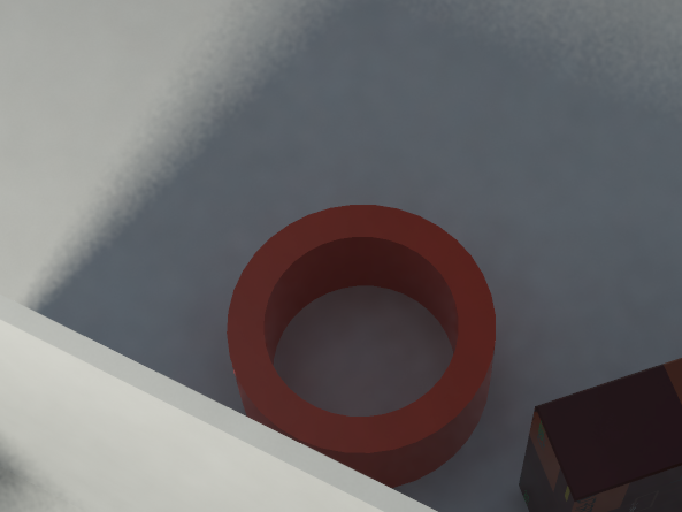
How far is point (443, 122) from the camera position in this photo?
72.3cm

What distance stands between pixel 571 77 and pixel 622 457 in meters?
0.229

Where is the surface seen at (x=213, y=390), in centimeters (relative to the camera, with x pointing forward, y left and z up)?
(67.3, 5.3, -5.6)

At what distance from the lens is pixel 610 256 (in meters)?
0.693

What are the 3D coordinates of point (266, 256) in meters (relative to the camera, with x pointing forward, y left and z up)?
(0.645, 0.030, 0.000)

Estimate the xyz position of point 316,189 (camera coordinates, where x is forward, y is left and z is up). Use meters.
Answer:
(0.712, 0.011, 0.029)

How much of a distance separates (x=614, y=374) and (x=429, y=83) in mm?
159

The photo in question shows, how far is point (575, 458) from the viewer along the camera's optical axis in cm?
55.8

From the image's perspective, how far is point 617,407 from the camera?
1.854 ft

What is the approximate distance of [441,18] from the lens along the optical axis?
747mm

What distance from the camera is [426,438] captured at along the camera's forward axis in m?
0.613

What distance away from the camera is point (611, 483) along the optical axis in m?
0.554

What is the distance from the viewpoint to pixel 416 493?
65.1 centimetres

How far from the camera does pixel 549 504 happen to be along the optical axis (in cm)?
59.9
